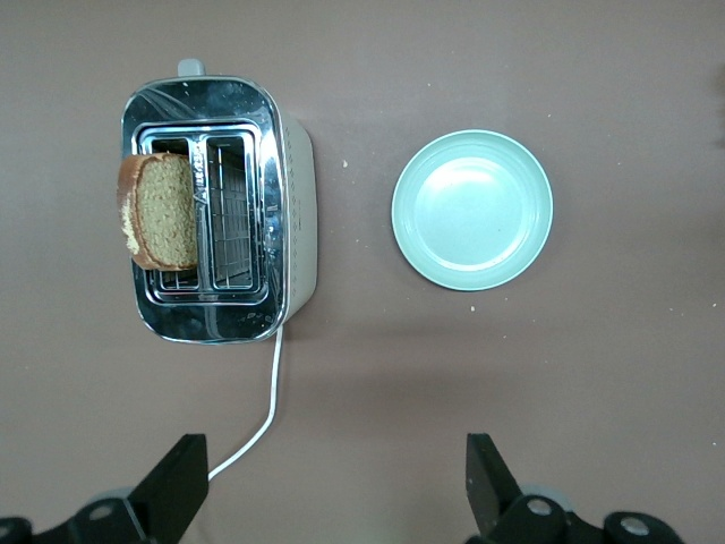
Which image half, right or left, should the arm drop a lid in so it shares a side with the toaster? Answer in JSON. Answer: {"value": "left"}
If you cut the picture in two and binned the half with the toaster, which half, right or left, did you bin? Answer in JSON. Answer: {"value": "left"}
